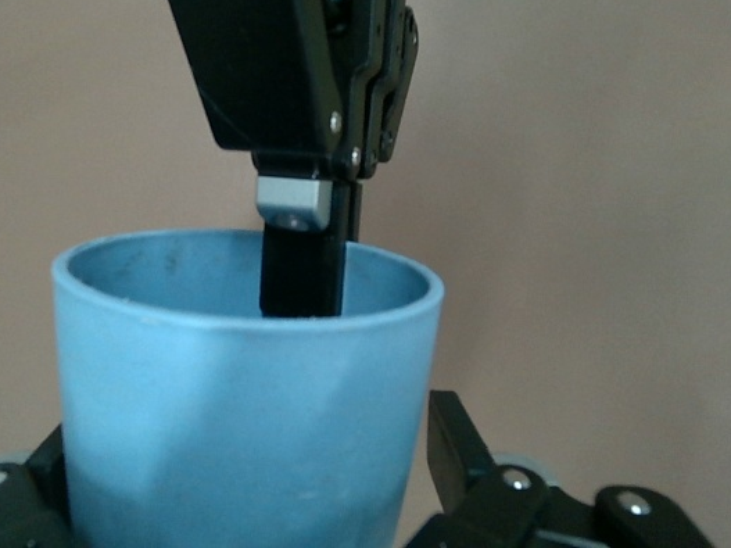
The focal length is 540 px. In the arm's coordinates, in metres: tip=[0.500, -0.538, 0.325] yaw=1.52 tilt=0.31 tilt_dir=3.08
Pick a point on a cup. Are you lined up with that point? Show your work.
Cup: pixel (236, 397)
Spot straight below the gripper: (274, 424)
Gap right in the picture ≈ -0.002 m
Gap up in the picture ≈ 0.015 m
Picture right, in the arm's axes = (cos(yaw), sin(yaw)) = (cos(1.52), sin(1.52)) = (0.051, 0.999)
Picture up, in the arm's axes = (-sin(yaw), cos(yaw)) = (-0.999, 0.051)
Move = gap right × picture right + gap up × picture up = -0.002 × (0.051, 0.999) + 0.015 × (-0.999, 0.051) = (-0.015, -0.001) m
New position = tip + move = (0.500, -0.538) + (-0.015, -0.001) = (0.485, -0.539) m
Distance to move = √((-0.015)² + (-0.001)²) = 0.015 m
Lined up (within 0.02 m)? 0.015 < 0.02, so yes
